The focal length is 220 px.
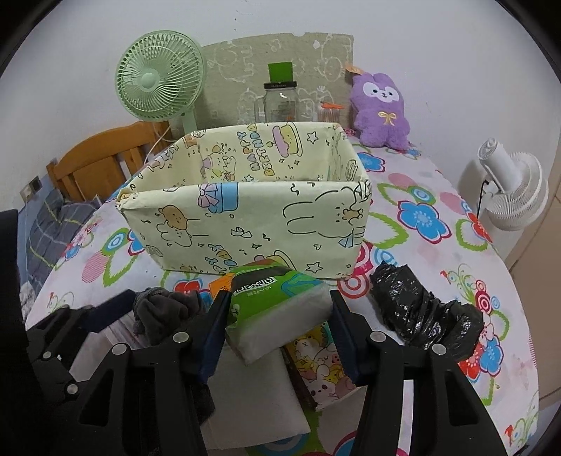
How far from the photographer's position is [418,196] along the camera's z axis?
0.899 ft

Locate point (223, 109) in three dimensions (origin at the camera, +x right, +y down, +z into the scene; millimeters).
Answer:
(-162, -379, 530)

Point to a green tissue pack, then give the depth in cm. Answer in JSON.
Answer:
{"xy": [274, 301], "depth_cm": 9.3}

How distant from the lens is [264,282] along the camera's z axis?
109 millimetres

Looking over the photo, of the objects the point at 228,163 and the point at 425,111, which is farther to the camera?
the point at 425,111

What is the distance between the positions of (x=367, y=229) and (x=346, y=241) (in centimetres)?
9.7

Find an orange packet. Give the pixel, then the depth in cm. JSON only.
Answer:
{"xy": [219, 284], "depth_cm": 13.9}

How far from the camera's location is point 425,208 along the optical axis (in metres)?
0.252

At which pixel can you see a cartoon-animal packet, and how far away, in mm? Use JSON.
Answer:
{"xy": [323, 365], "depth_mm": 115}

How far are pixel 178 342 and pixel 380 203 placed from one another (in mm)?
275

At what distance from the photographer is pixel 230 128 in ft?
0.775

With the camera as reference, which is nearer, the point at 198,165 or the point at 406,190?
the point at 198,165

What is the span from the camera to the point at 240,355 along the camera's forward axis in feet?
0.293

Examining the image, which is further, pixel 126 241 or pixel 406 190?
pixel 406 190

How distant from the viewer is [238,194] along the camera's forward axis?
12.7 centimetres

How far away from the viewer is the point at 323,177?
266mm

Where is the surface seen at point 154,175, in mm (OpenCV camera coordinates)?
(-125, -65, 184)

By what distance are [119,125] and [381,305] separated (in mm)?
901

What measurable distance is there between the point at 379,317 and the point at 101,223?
44.2cm

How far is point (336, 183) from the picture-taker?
0.121m
